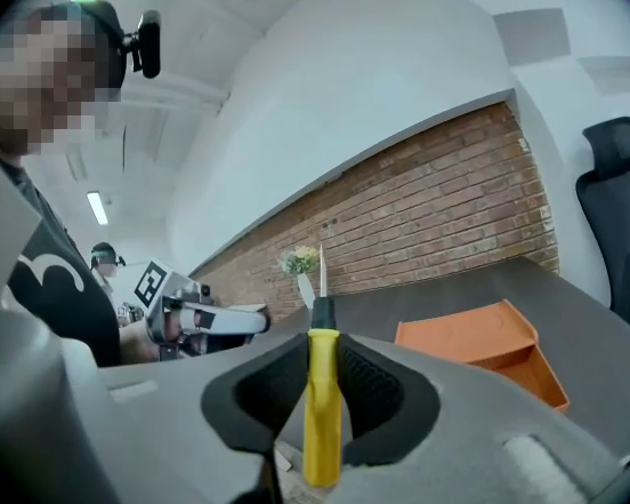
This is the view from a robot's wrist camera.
### How far is the point at [227, 140] away from the box near [476, 335]? Round it.
Measured point to point, the point at [227, 140] and the box near [476, 335] are 190 cm apart.

